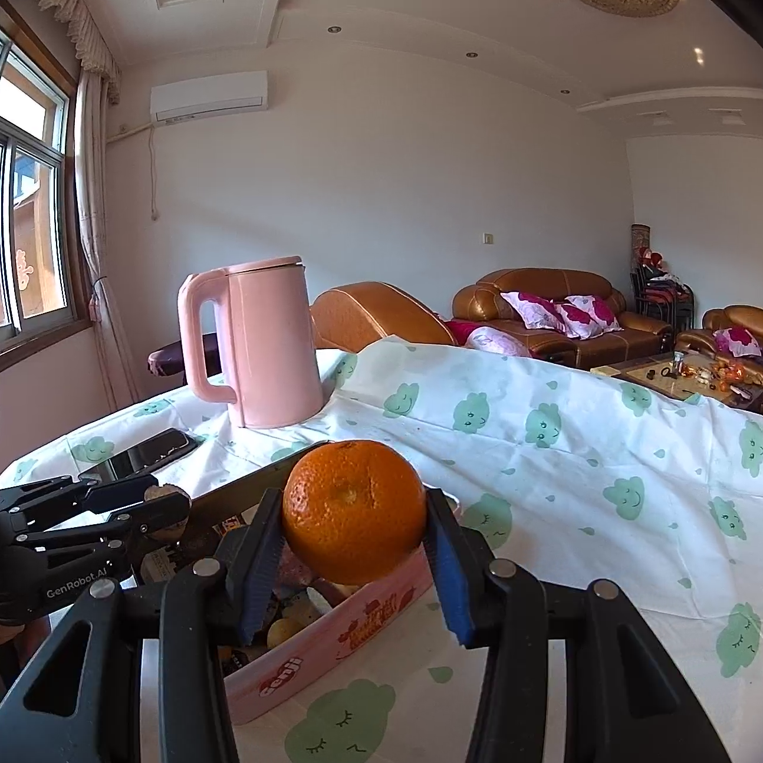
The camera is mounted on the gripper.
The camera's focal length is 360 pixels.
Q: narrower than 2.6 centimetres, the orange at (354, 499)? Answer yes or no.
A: no
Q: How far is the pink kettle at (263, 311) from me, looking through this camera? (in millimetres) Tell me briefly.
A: The pink kettle at (263, 311) sits 421 millimetres from the camera.
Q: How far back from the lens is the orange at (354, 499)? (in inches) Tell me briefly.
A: The orange at (354, 499) is at a depth of 4.0 inches.
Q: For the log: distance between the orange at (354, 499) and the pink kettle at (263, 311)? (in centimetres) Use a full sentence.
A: In the real scene, the orange at (354, 499) and the pink kettle at (263, 311) are separated by 36.5 centimetres, point to point.
